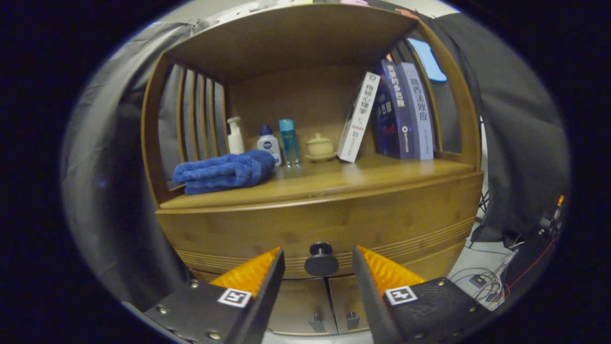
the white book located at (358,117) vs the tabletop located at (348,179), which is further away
white book
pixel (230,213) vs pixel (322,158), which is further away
pixel (322,158)
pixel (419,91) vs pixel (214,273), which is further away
pixel (419,91)
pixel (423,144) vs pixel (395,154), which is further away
pixel (395,154)
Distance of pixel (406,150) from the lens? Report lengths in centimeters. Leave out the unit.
32.0
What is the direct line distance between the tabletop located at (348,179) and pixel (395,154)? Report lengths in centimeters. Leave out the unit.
19.4
